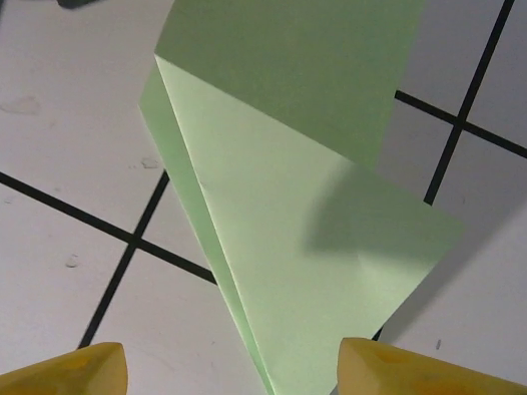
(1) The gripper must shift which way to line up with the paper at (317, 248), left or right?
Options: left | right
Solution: right
